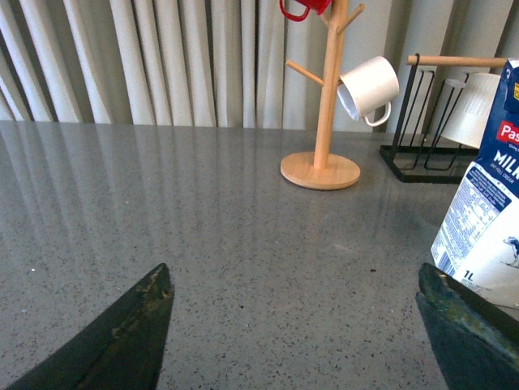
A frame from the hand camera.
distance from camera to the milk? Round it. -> 27 cm
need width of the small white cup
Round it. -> 8 cm
